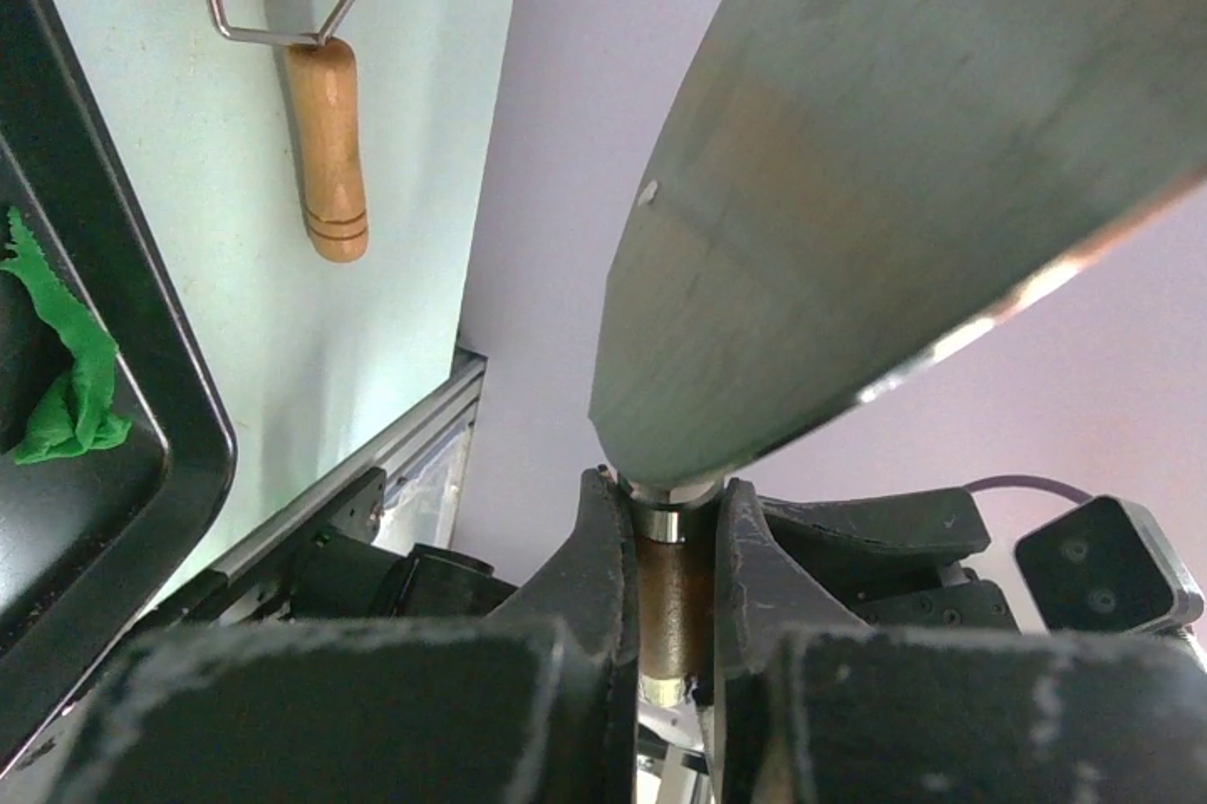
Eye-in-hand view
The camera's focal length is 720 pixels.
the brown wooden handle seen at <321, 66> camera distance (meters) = 0.31
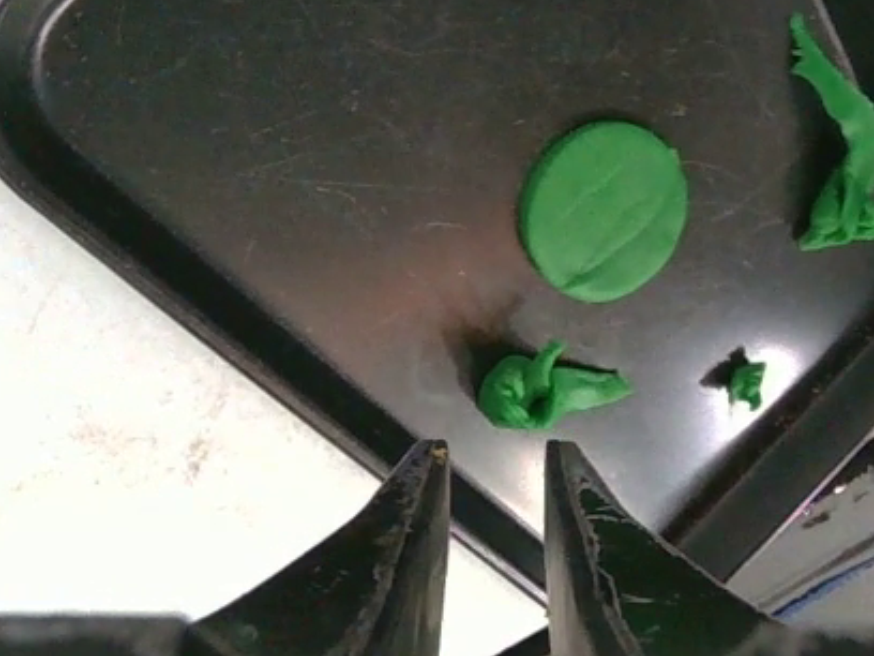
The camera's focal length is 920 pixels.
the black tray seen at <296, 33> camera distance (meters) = 0.26
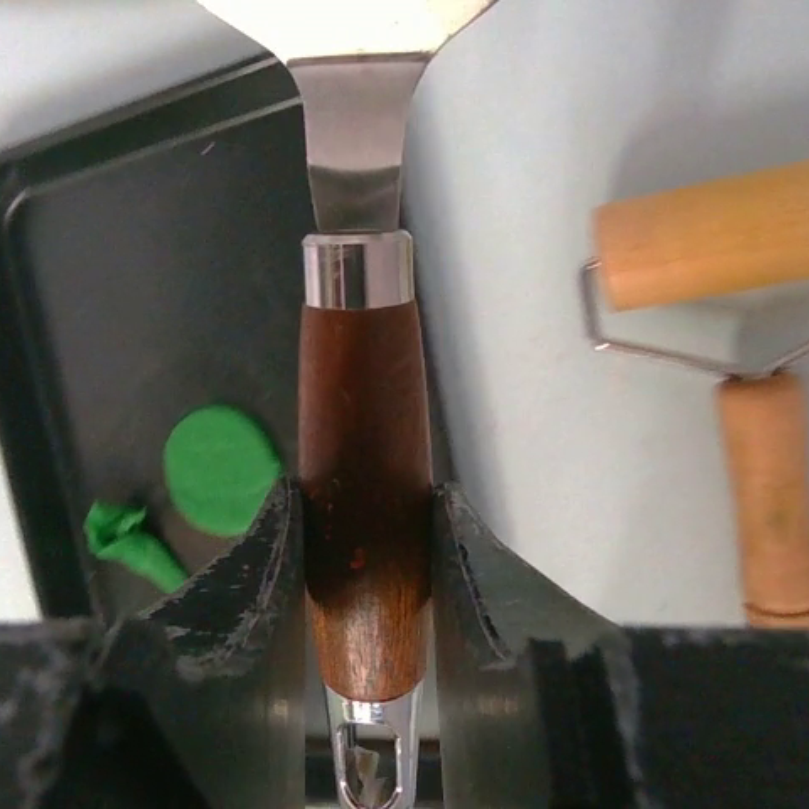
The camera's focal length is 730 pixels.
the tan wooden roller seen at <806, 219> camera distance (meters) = 0.23
